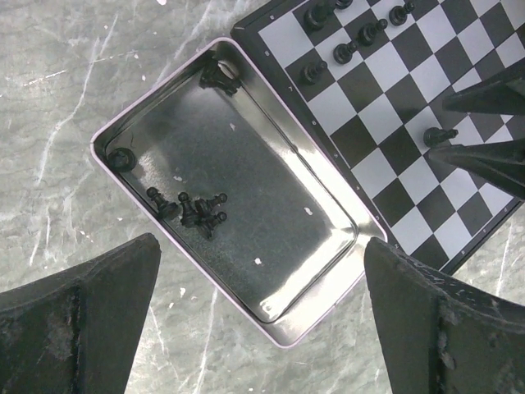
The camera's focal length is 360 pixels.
Would the metal tin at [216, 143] remain out ahead of the end effector after it moves 30 centimetres forward?
(A) No
(B) Yes
A
I need the approach-axis distance from the fingertips to the board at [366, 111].
(A) 3.5 centimetres
(B) 9.7 centimetres
(C) 5.8 centimetres
(D) 16.3 centimetres
D
Left of the end effector or right of it, where's the metal tin?
(A) right
(B) left
B
To get my fingers lined up with the board, which way and how far do I move sideways?
(A) 8.1 centimetres to the left
(B) 8.1 centimetres to the right
B
